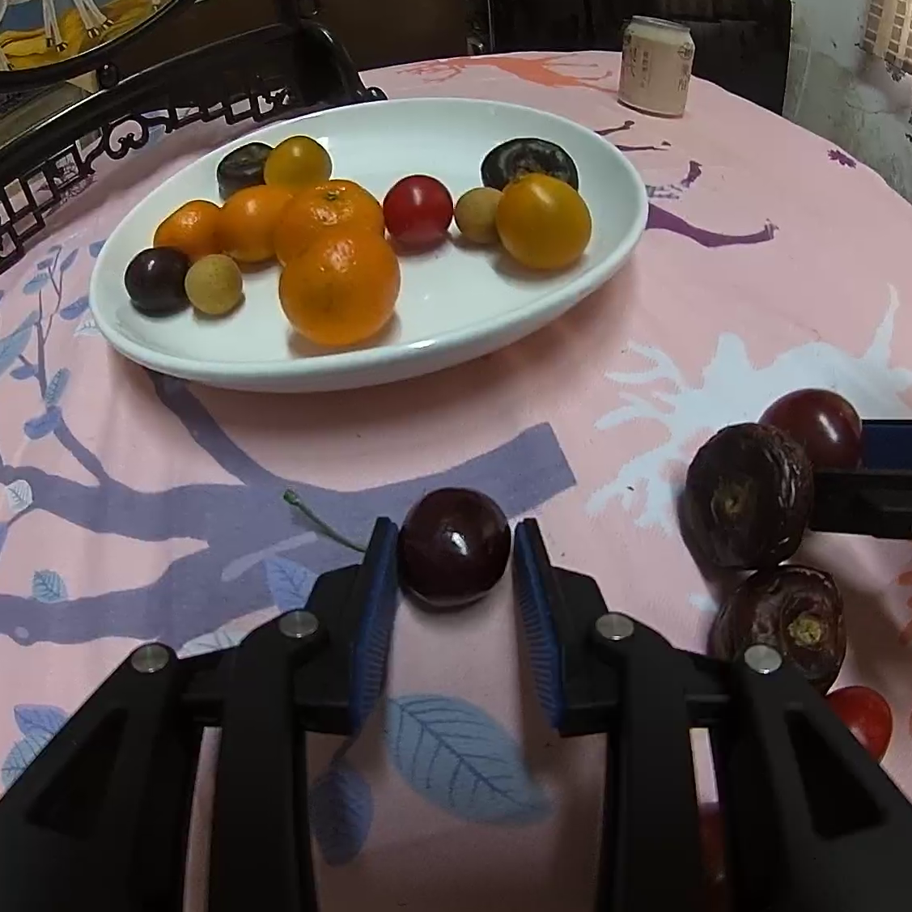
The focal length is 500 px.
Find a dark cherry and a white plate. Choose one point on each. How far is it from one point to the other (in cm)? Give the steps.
Dark cherry: pixel (455, 540), depth ≈ 11.0 cm
White plate: pixel (468, 302), depth ≈ 18.4 cm
Gap across the image ≈ 6.9 cm
Depth gap = 18.4 − 11.0 = 7.4 cm
Straight-line distance = √(gap across the image² + depth gap²) = √(6.9² + 7.4²) = 10.1 cm
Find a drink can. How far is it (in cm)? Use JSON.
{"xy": [657, 57], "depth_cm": 32.1}
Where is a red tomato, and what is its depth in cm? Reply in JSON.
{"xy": [419, 203], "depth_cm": 18.9}
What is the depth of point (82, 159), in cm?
25.9
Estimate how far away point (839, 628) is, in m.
0.091
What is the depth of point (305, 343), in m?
0.173
